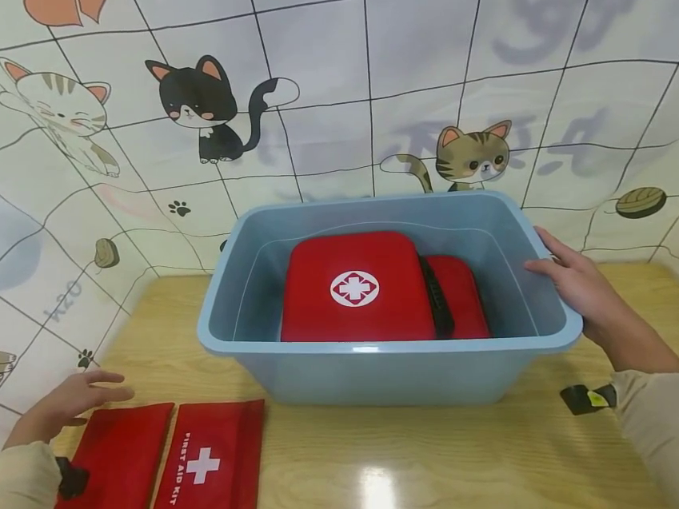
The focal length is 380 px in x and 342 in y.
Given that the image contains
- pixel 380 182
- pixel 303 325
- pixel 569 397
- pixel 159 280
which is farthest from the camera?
pixel 159 280

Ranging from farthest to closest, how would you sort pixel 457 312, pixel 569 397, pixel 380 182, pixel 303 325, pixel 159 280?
pixel 159 280
pixel 380 182
pixel 457 312
pixel 303 325
pixel 569 397

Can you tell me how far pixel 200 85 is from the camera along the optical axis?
46.5 cm

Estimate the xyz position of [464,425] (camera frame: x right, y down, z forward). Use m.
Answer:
(0.167, 0.255, 0.522)

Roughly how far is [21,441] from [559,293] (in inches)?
23.43

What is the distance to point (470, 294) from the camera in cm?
57.1

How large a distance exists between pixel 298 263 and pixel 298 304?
8.6cm

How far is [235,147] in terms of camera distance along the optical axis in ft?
1.79

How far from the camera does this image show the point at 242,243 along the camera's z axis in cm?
54.8

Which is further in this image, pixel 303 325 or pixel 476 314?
pixel 476 314

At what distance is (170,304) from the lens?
2.423ft

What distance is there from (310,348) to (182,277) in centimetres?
49.8

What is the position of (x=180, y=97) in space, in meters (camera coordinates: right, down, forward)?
(-0.207, -0.227, 0.480)

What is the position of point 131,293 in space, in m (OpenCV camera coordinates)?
(-0.412, 0.086, 0.732)

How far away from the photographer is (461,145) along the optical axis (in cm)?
55.5

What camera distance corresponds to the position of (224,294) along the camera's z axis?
48.3 centimetres

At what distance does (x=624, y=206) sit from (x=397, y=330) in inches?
17.88

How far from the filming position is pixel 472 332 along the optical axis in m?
0.53

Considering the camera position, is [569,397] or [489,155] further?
[489,155]

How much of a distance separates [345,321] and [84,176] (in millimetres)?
484

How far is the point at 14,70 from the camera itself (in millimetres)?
421

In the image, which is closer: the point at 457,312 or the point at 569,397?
the point at 569,397

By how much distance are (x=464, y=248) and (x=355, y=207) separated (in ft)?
0.64
